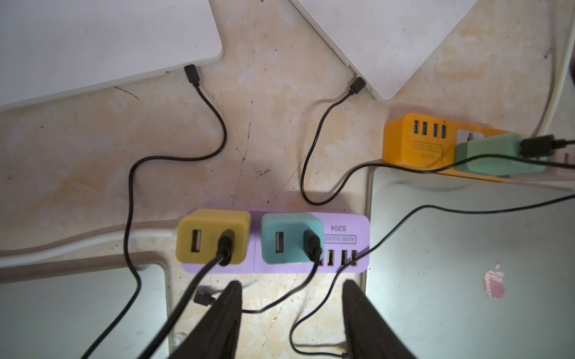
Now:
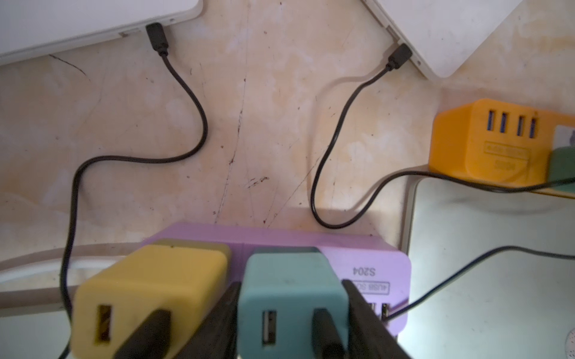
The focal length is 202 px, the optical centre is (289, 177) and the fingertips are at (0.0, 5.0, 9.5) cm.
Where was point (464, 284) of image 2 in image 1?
[408, 239]
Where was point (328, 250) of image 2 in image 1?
[313, 214]
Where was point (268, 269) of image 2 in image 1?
[276, 215]
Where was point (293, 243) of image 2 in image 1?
[290, 210]
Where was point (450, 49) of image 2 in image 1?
[390, 81]
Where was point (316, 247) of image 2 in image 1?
[305, 211]
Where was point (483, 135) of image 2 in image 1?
[412, 137]
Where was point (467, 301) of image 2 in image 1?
[413, 253]
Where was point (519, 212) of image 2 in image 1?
[444, 189]
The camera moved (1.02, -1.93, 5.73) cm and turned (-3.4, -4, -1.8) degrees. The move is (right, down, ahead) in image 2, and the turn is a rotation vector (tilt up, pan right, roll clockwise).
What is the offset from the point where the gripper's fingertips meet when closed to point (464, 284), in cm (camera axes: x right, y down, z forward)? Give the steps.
Same point in image 1: (408, 239)
Lens distortion: small
With the camera's turn undone = (408, 239) rotated by (3.4, 4, 1.8) degrees = (424, 233)
Shift in y = 233 − 284 = -51 px
Pixels from centre = 233 − 177 = 56 px
Depth = (focal length × move down − pixels from centre × move ahead) ÷ shift = (202 × (-1.93) − 56 × 5.73) ÷ (-51) = (-389.86 − 320.88) ÷ (-51) = -710.74 ÷ (-51) = 13.9 cm
Right of the camera ≈ 12.1 cm
Down from the camera ≈ 6.9 cm
Offset = (right, down, depth) − fingertips = (12.1, 6.9, 13.9) − (0.0, 5.0, 9.5) = (12.1, 1.9, 4.4) cm
If I closed now, would that point be between the fingertips? no
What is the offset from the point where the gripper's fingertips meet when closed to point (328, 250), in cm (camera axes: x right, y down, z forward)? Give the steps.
Same point in image 1: (313, 214)
Lens distortion: small
With the camera's turn undone = (313, 214) rotated by (3.4, 4, 1.8) degrees = (326, 203)
Shift in y = 203 − 250 = -47 px
Pixels from centre = 203 − 177 = 26 px
Depth = (focal length × move down − pixels from centre × move ahead) ÷ shift = (202 × (-1.93) − 26 × 5.73) ÷ (-47) = (-389.86 − 148.98) ÷ (-47) = -538.84 ÷ (-47) = 11.5 cm
Right of the camera ≈ 2.2 cm
Down from the camera ≈ 3.9 cm
Offset = (right, down, depth) − fingertips = (2.2, 3.9, 11.5) − (0.0, 5.0, 9.5) = (2.2, -1.1, 2.0) cm
If I closed now, would that point be between the fingertips? no
